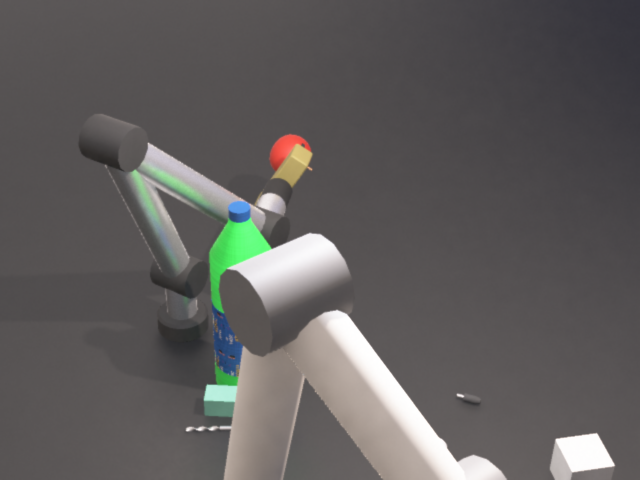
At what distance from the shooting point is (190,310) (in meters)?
1.694

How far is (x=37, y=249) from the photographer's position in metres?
1.904

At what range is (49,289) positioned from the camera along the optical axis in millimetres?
1812

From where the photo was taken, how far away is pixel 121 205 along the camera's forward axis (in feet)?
6.632

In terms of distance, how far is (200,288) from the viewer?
5.504ft

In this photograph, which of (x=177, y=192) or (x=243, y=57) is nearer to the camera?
(x=177, y=192)

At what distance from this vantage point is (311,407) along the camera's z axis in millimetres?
1594

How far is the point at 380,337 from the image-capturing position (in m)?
1.725

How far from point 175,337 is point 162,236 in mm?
209

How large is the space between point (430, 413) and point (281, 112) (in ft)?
3.082

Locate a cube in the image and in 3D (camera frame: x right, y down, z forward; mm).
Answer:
[581, 459], at (348, 292, 1438)

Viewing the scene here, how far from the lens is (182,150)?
2.188m

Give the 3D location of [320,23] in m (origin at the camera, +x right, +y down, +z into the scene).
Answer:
(0.001, -0.542, 2.701)

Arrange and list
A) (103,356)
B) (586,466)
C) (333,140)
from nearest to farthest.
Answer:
(586,466)
(103,356)
(333,140)

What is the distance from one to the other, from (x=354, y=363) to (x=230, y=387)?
728 millimetres

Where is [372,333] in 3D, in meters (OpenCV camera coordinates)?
(0.084, 0.150, 1.733)

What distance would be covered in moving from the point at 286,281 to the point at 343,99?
61.40 inches

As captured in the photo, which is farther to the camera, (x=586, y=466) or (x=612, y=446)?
(x=612, y=446)
